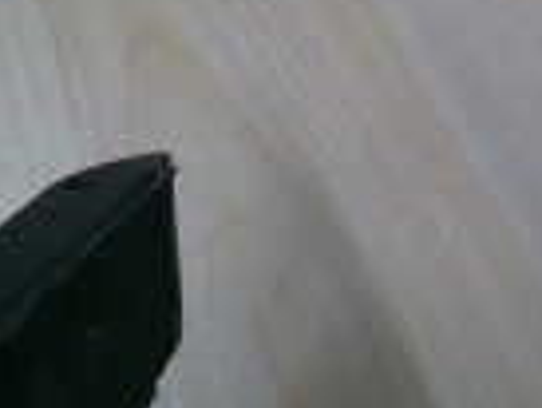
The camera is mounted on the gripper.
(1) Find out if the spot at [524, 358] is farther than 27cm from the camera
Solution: No.
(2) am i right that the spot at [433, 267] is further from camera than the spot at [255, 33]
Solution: No.
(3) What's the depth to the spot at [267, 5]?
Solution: ~14.7cm.
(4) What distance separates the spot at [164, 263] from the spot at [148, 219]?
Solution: ~0.6cm.
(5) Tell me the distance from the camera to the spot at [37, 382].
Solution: ~6.9cm.
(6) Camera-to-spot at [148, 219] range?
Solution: ~8.6cm.
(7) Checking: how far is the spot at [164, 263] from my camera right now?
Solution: ~8.9cm.
